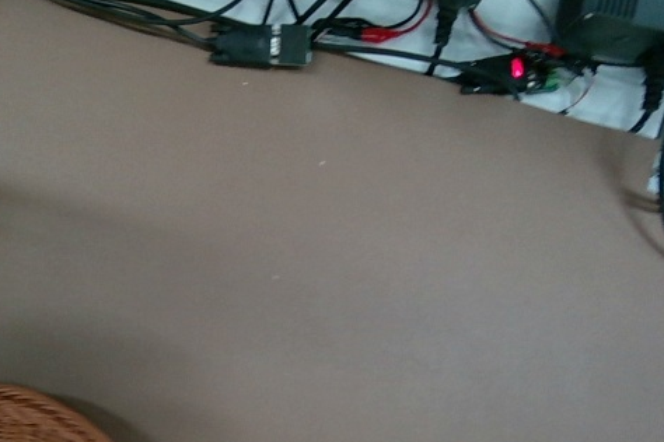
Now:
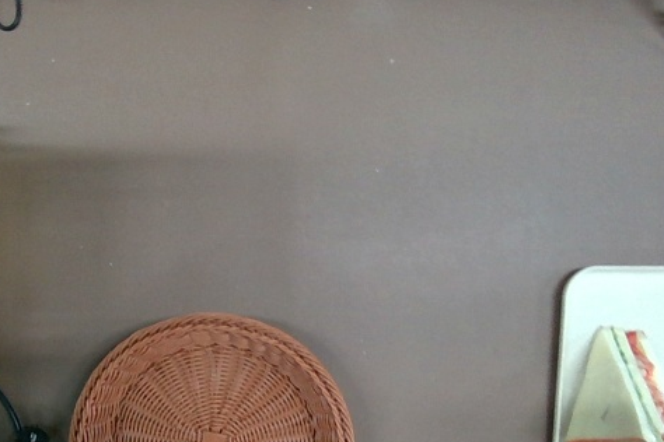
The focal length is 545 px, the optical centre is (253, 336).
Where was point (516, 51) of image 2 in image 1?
[462, 189]
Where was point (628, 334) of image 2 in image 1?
out of view
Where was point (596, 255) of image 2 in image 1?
[504, 440]
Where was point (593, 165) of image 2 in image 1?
[522, 337]
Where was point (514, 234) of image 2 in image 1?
[416, 390]
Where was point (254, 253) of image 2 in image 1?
[113, 333]
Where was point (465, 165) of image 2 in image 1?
[378, 298]
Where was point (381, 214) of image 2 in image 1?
[269, 328]
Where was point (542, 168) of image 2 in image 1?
[465, 325]
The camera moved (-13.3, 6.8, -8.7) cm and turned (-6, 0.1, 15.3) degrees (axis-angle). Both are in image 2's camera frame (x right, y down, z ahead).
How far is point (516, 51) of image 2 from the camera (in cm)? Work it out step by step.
Same point in image 1: (462, 189)
Lens distortion: small
Corrected for the turn = (462, 189) rotated by (6, -0.1, -15.3) degrees = (413, 74)
Shift in x = 413 - 516 = -103 px
Pixels from centre = 413 - 253 = 160 px
Depth = (focal length × move right - pixels from centre × move ahead) / shift = (545 × (-13.3) - 160 × (-8.7)) / (-103) = (-7248.5 - (-1392)) / (-103) = -5856.5 / (-103) = 56.9 cm
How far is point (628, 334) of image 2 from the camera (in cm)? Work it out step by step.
Same point in image 1: out of view, so can't triangulate
Estimated depth ≈ 59.8 cm
